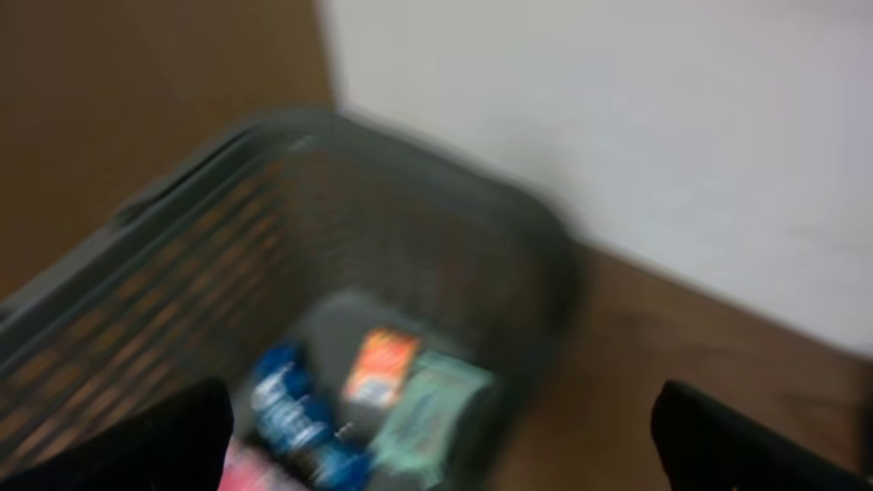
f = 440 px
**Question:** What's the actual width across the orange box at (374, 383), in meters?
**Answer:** The orange box at (374, 383): about 0.055 m.

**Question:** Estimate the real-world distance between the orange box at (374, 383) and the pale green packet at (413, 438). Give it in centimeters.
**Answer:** 7.2 cm

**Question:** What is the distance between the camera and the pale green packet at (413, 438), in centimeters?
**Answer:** The depth is 42.7 cm.

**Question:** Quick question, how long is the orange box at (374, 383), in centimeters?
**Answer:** I'd guess 8.7 cm.

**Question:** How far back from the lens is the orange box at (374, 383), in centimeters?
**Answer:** I'd say 46.6 cm.

